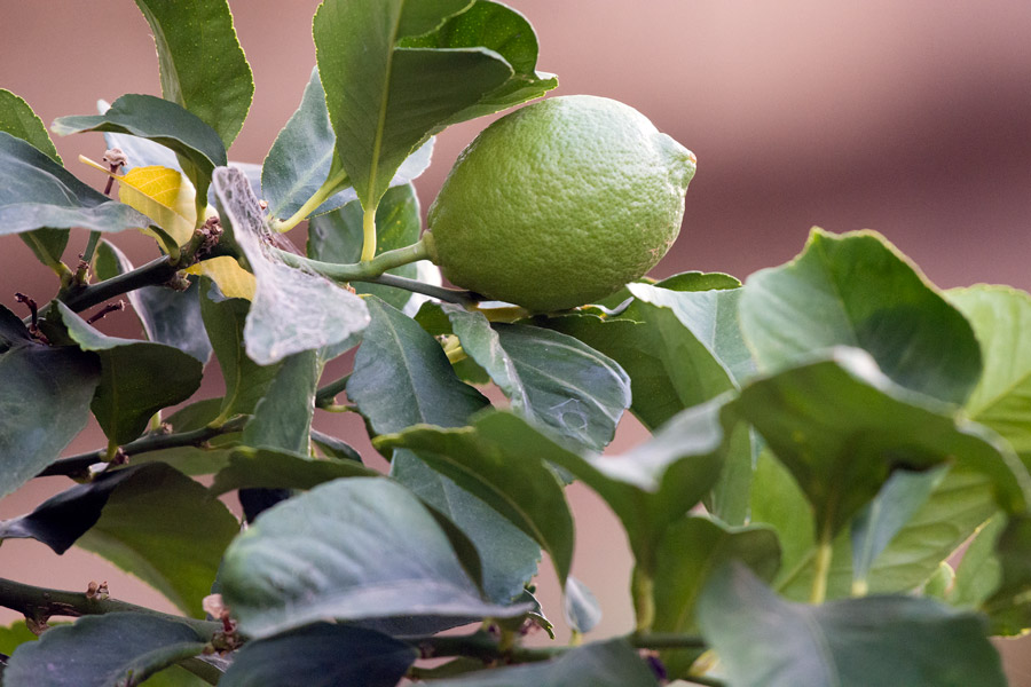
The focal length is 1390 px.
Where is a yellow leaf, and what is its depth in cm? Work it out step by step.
Location: (227, 276)
Endpoints: (198, 262), (253, 290)
Size in pixels = √((253 - 198)² + (290 - 262)²) = 62 px
True size ≈ 2.0 cm
Distance = focal length × true size / size in pixels = 1390 × 2.0 / 62 = 44.8 cm
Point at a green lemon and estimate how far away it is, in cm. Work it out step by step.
Location: (560, 203)
Endpoints: (430, 253), (693, 155)
Size in pixels = √((693 - 430)² + (253 - 155)²) = 281 px
True size ≈ 8.3 cm
Distance = focal length × true size / size in pixels = 1390 × 8.3 / 281 = 41.1 cm
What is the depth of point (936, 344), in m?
0.319
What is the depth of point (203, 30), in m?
0.437
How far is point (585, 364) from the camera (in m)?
0.411
